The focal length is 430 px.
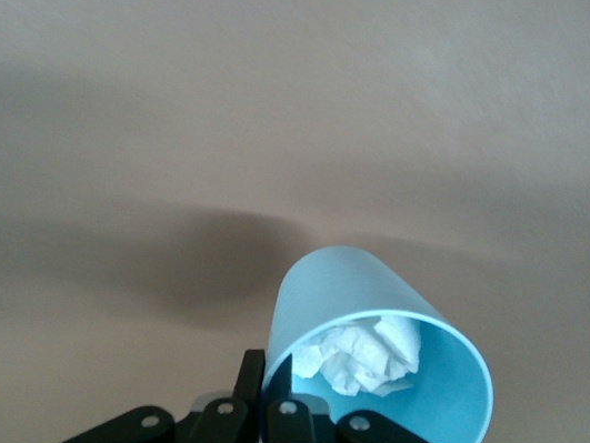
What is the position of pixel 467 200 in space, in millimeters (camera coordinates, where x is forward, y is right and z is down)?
(264, 106, -13)

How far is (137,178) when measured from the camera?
244 mm

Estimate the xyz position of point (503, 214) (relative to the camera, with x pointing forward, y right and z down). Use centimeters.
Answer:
(26.9, 13.1, -0.4)

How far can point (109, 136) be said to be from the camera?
0.236 m

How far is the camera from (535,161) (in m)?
0.260

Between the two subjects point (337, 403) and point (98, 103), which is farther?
point (98, 103)

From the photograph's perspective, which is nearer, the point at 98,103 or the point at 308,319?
the point at 308,319

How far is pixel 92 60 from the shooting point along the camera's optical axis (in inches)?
8.82

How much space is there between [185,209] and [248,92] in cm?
7.6

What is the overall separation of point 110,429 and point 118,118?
174 millimetres

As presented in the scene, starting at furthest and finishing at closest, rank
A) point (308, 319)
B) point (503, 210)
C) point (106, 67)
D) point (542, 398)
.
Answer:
point (542, 398), point (503, 210), point (106, 67), point (308, 319)

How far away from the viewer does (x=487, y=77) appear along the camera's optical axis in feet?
0.797

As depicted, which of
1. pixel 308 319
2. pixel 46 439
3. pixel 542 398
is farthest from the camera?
pixel 542 398

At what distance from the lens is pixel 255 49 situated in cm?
22.9

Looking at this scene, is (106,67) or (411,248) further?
(411,248)

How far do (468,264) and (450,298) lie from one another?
0.025 m

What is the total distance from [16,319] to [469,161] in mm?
294

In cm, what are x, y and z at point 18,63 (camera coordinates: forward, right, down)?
(22.1, -14.3, -8.1)

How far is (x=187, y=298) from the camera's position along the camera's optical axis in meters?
0.269

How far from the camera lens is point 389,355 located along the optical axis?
6.52 inches

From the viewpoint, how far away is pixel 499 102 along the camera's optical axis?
0.813ft

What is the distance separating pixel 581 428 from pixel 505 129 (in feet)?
0.816

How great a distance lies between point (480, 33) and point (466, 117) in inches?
1.75
